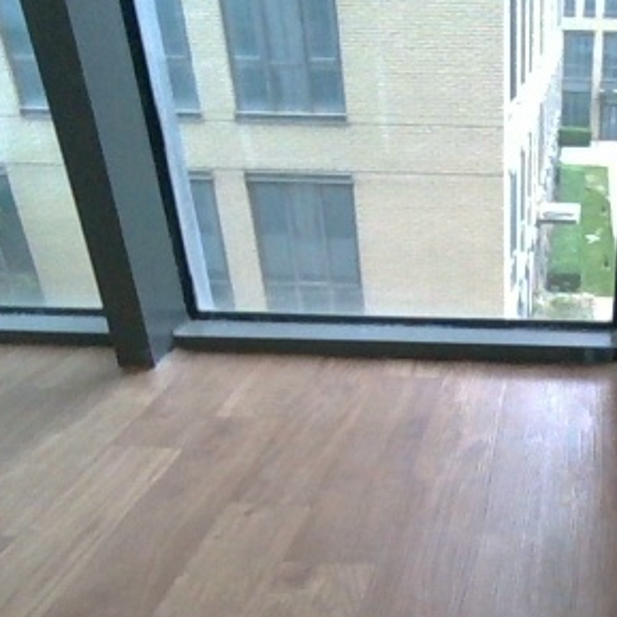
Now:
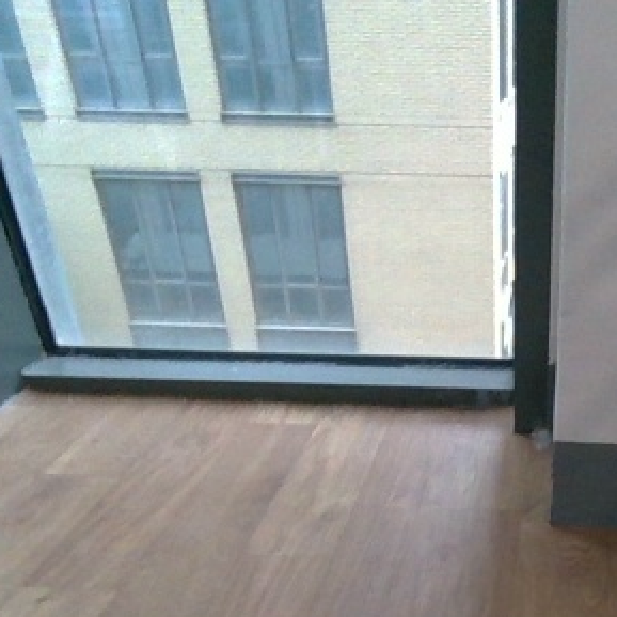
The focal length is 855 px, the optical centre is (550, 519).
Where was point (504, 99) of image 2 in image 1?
[514, 98]
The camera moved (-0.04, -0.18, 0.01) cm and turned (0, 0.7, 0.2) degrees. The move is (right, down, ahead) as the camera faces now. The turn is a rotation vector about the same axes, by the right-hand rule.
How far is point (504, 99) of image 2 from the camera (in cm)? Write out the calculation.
In image 1: (514, 98)
Lens distortion: small
Corrected for the turn = (514, 98) rotated by (0, -0.7, -0.2) degrees = (502, 98)
Disparity in x = 502 - 504 = -2 px, too small to triangulate
Estimated depth ≈ 127.6 cm
